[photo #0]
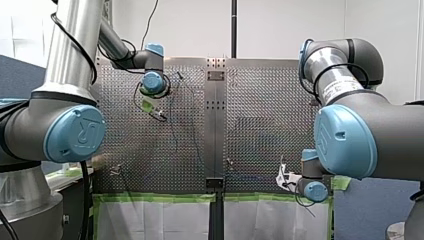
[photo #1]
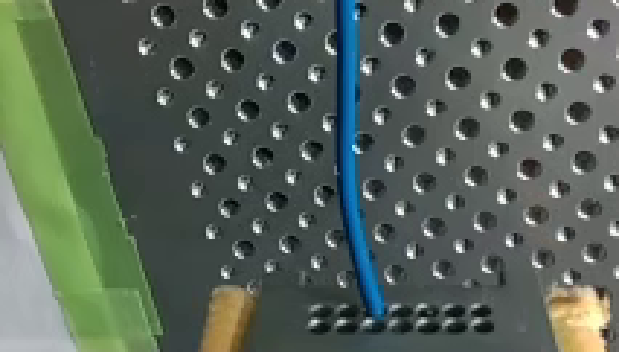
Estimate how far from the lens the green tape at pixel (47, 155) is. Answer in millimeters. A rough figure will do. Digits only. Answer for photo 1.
361

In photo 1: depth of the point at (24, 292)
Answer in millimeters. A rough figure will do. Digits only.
400

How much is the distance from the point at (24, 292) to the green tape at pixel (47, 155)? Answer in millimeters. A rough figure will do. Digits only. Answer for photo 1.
74

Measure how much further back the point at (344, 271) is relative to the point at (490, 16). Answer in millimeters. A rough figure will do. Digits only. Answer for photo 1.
62

